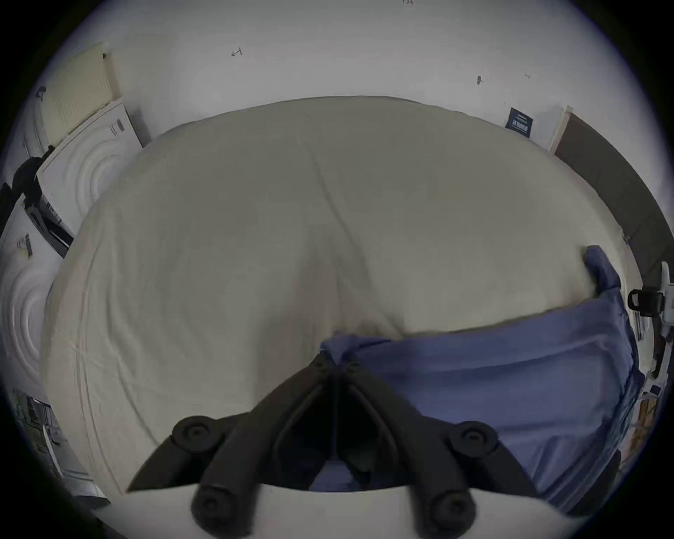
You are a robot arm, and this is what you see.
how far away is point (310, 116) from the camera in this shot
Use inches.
14.9 inches
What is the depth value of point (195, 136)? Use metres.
0.403 metres
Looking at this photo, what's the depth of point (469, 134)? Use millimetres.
360 millimetres
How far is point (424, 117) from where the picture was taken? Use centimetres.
40.4 centimetres
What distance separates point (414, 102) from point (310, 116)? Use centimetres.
47.4 centimetres
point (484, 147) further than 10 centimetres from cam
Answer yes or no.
yes
